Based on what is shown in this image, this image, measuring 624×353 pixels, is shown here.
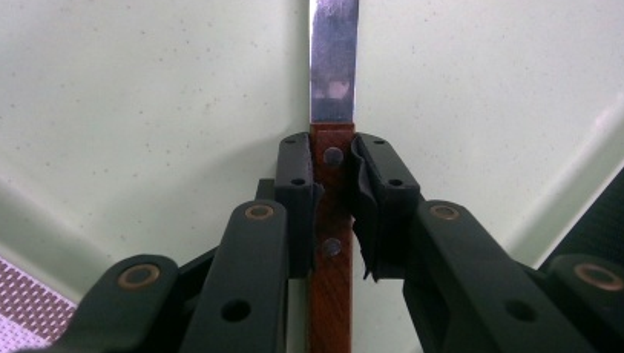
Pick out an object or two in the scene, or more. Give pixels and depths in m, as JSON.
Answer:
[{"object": "steel blade", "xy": [334, 54], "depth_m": 0.096}, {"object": "reddish wooden handle", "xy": [331, 246], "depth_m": 0.099}]

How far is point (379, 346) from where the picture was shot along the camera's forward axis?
13.0 centimetres

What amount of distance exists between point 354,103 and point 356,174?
24 mm

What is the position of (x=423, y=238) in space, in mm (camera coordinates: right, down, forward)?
(23, 13, 70)

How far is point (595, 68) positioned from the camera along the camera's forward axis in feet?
0.473

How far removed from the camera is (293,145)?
9.5 centimetres

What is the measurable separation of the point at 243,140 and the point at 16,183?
5.9 centimetres

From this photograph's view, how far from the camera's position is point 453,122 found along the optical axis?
0.412 feet

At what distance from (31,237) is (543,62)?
0.183 m

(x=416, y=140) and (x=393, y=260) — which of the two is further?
(x=416, y=140)

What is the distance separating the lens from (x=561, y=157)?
0.146m

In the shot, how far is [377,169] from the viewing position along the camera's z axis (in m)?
0.082

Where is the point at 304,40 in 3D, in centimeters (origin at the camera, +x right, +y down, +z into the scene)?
(-0.2, -4.0, 9.9)

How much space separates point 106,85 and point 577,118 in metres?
0.180

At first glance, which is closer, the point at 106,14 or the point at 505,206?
the point at 106,14

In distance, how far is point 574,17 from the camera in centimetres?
13.6

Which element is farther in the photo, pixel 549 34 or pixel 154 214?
pixel 549 34

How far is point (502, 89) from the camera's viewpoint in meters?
0.131
